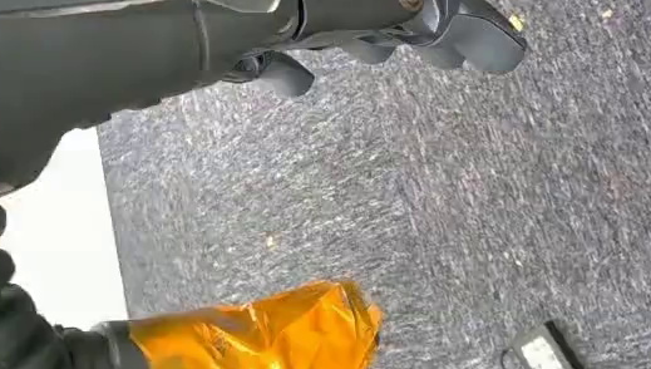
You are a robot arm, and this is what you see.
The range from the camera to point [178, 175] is 1.20 m.
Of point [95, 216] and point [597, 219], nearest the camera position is point [597, 219].
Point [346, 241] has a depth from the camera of 0.87 m.
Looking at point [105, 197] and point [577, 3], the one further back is point [105, 197].
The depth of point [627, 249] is 0.58 m.
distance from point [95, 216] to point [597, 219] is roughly 1.17 m
